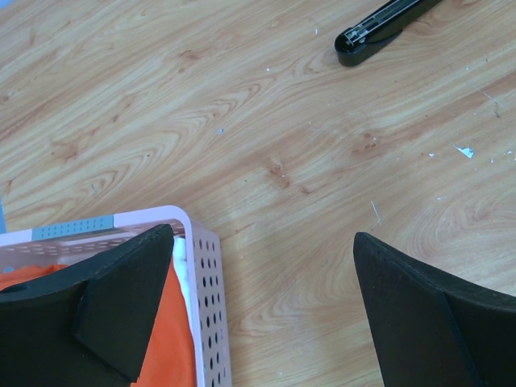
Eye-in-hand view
Operator: The pink perforated basket at <68, 242>: still ahead of the fingertips after they advance 90 mm in the direction they face?
Robot: No.
Operator: Determine if the pink perforated basket at <68, 242> is positioned left of the end effector.
Robot: Yes.
